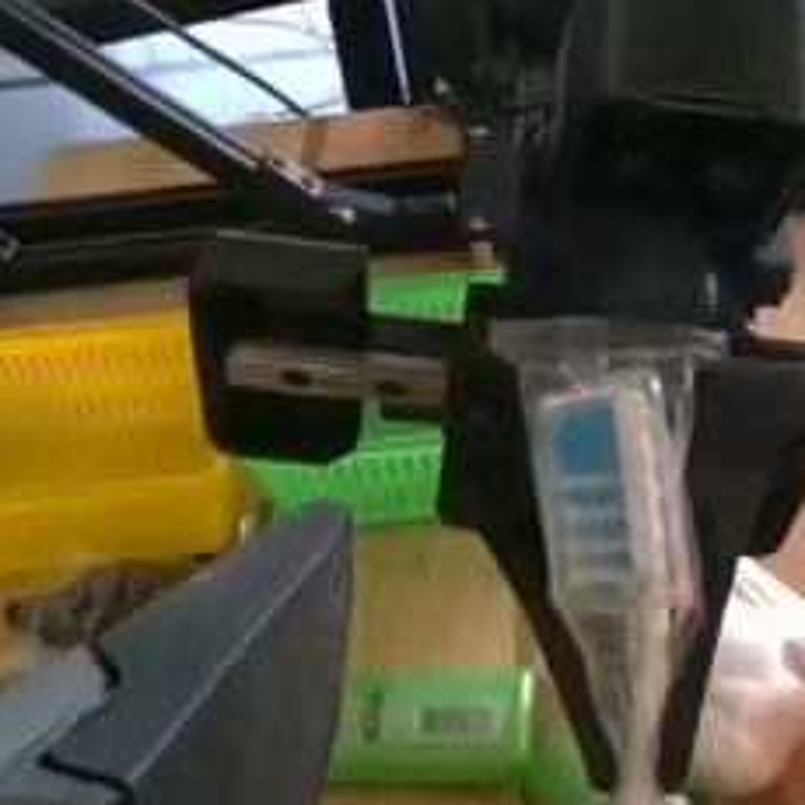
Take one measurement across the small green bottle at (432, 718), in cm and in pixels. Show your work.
Real size ≈ 3.6 cm
Endpoints: (432, 673), (432, 785)
Size in the image = 785 − 673 = 112 px
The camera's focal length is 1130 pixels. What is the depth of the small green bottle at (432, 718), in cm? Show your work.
Depth = focal length × real size ÷ size in the image = 1130 × 3.6 ÷ 112 = 36.3 cm
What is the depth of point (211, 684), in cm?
6.8
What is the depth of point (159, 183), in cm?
70.7
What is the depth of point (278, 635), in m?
0.08
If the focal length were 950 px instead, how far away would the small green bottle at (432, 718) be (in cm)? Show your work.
Depth = focal length × real size ÷ size in the image = 950 × 3.6 ÷ 112 = 30.5 cm
